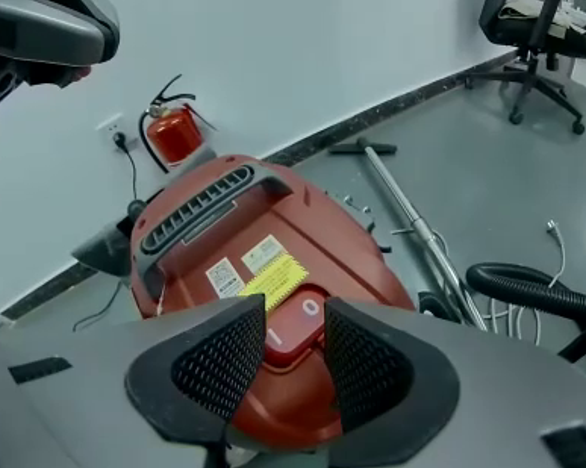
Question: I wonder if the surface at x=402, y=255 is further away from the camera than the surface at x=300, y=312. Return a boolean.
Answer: true

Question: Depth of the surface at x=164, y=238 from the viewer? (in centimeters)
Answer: 15.2 centimetres

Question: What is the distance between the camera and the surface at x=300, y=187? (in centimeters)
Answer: 21.3 centimetres

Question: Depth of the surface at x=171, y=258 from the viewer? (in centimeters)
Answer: 19.1 centimetres

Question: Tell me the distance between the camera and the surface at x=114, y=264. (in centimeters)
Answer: 30.1 centimetres

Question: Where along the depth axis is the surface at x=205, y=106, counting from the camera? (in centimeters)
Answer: 58.6 centimetres

